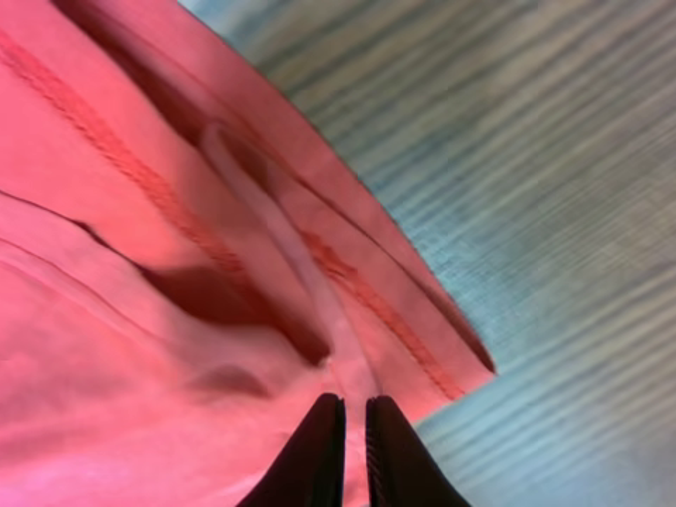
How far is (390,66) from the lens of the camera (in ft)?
0.41

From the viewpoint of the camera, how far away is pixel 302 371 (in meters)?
0.16

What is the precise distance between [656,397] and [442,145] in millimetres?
158

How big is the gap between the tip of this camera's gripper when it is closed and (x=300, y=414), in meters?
0.08

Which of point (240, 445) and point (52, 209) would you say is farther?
point (240, 445)

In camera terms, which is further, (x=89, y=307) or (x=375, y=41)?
(x=89, y=307)

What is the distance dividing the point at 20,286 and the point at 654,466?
0.28 m

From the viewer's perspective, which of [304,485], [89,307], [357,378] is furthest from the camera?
[357,378]

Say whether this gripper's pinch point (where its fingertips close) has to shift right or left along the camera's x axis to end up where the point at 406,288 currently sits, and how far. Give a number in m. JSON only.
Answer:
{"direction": "right", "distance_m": 0.020}

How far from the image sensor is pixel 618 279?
164 millimetres

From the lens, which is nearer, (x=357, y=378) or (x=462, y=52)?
(x=462, y=52)

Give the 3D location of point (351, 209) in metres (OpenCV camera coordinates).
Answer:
(0.004, -0.014, 0.143)

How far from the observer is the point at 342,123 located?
13.0cm

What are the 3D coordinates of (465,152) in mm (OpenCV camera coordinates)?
(39, -31, 137)

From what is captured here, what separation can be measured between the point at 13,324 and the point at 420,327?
0.440 feet

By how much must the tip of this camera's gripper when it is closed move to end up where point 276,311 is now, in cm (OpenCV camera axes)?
(-2.3, -1.5, 5.9)

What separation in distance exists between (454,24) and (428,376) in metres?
0.12

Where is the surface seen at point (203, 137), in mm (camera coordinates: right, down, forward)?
(-37, -32, 128)

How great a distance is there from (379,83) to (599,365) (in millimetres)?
145

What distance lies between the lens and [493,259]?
155 mm

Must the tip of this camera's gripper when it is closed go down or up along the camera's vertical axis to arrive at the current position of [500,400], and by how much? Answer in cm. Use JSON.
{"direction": "down", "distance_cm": 2.6}

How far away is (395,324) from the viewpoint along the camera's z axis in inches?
6.40

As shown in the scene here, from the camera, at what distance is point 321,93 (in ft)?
0.41

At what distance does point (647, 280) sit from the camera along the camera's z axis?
166 mm

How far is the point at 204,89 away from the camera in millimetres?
123

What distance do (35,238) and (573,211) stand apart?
0.17 metres

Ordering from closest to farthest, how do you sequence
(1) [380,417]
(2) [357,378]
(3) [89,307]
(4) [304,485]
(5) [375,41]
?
(4) [304,485]
(1) [380,417]
(5) [375,41]
(3) [89,307]
(2) [357,378]
